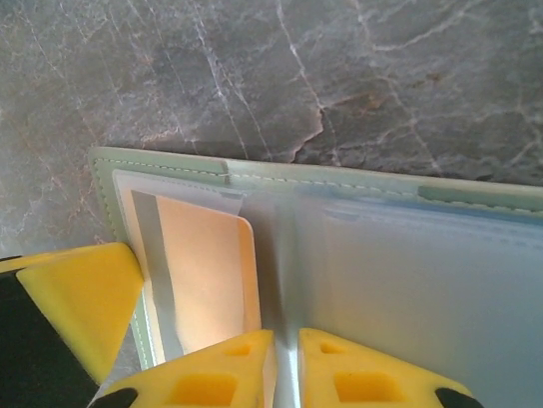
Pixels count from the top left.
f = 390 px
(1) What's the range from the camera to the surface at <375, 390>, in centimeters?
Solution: 7.1
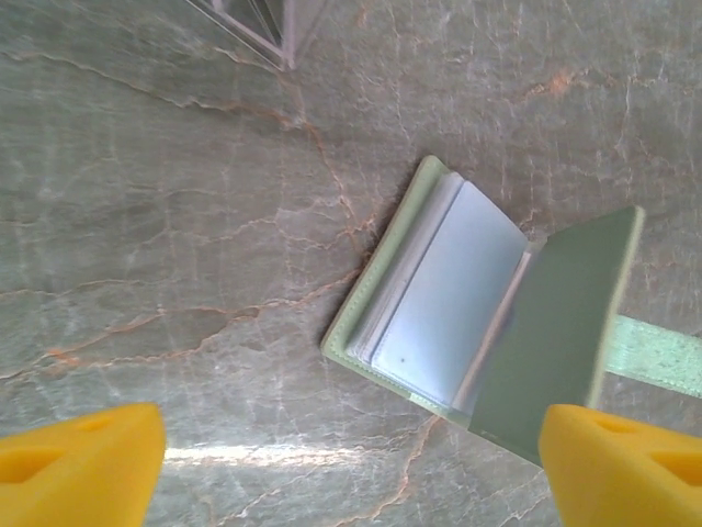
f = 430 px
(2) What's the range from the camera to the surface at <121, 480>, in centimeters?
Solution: 7.8
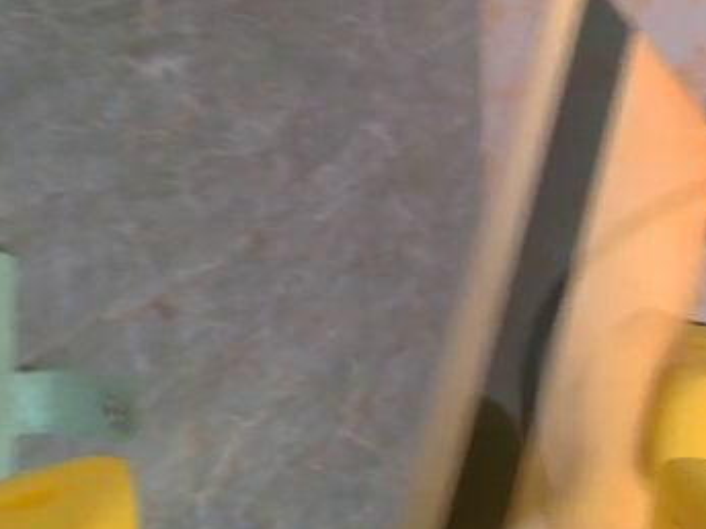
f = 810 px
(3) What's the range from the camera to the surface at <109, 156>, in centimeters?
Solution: 31.2
